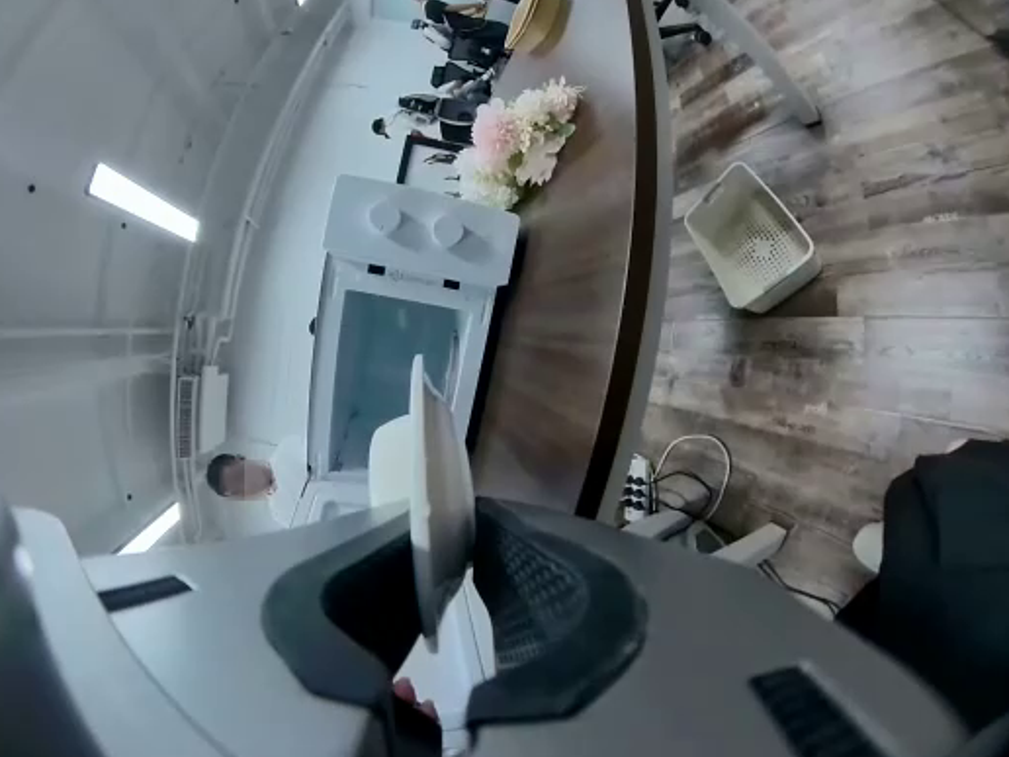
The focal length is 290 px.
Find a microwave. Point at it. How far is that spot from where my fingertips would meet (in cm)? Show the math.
Where the fingertips would meet: at (453, 497), depth ≈ 10.7 cm
Microwave: at (419, 265), depth ≈ 36.4 cm
Forward = object depth - fingertip depth = 36.4 - 10.7 = 25.7 cm
Right of the fingertips ≈ -5.9 cm
Down from the fingertips ≈ -17.2 cm
Distance = √(forward² + right² + down²) = √(25.7² + (-5.9)² + (-17.2)²) = 31.5 cm
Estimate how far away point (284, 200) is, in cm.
303.8
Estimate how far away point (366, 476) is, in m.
0.435
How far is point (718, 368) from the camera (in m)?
0.758
